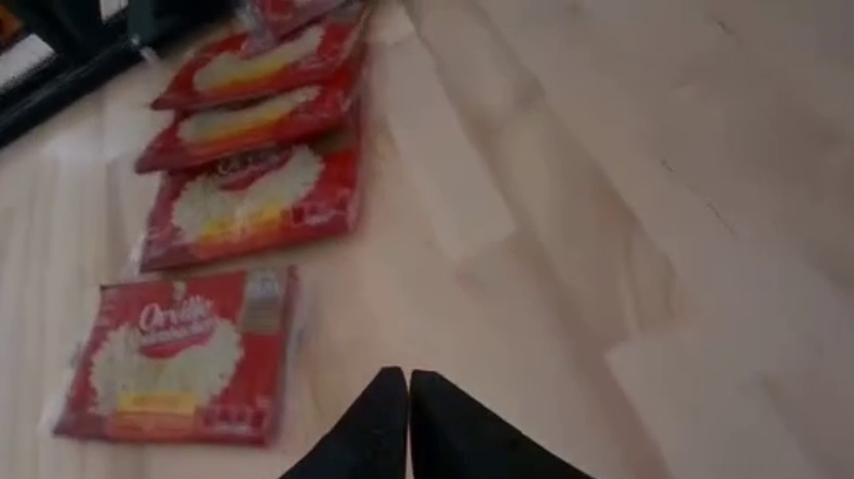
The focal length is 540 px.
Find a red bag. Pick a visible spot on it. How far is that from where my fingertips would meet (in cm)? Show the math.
Where the fingertips would meet: at (414, 396), depth ≈ 11.0 cm
Red bag: at (178, 373), depth ≈ 31.7 cm
Ahead = object depth − fingertip depth = 31.7 − 11.0 = 20.7 cm
Right of the fingertips ≈ -12.0 cm
Down from the fingertips ≈ 2.3 cm
Total distance = √(ahead² + right² + down²) = √(20.7² + (-12.0)² + 2.3²) = 24.0 cm
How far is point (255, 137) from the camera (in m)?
0.345
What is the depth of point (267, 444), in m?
0.282
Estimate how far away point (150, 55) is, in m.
0.487
